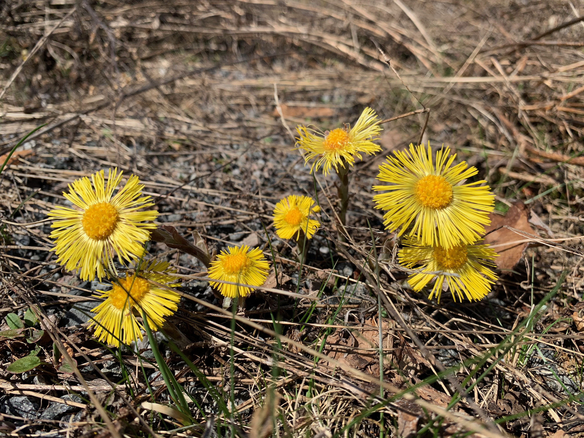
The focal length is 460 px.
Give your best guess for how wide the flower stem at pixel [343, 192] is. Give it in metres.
Looks like 0.004 m.
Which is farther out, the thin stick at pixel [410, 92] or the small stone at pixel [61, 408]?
Probably the thin stick.
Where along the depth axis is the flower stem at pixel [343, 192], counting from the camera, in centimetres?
I'd say 15.4 cm.
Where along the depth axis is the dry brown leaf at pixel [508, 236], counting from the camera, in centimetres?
16.5 cm, roughly.
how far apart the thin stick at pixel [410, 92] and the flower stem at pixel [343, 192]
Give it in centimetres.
Around 4.1 cm, point to point.
